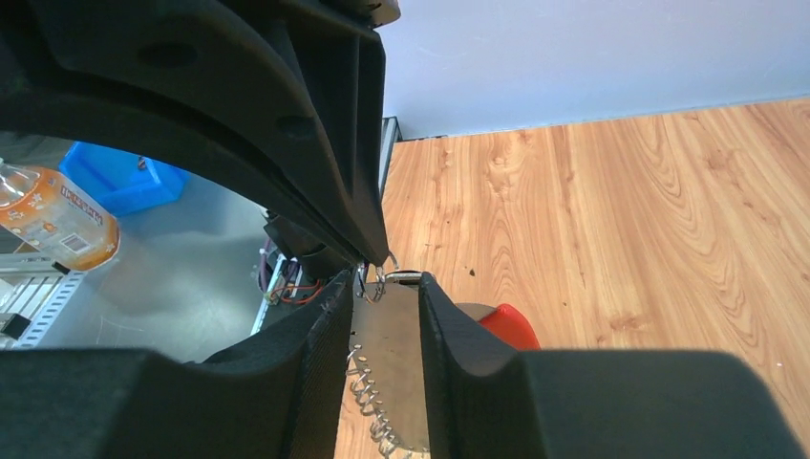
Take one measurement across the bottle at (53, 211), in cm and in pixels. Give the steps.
Actual size ≈ 10.2 cm
Endpoints: (30, 245), (73, 183)
Apparent size = √((73 − 30)² + (245 − 183)²) = 75 px
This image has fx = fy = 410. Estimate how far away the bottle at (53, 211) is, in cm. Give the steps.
Distance = focal length × actual size / apparent size = 410 × 10.2 / 75 = 55.8 cm
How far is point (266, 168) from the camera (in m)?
0.10
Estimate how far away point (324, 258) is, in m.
0.47
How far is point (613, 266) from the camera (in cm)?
44.6
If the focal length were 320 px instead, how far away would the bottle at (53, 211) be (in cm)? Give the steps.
Distance = focal length × actual size / apparent size = 320 × 10.2 / 75 = 43.5 cm
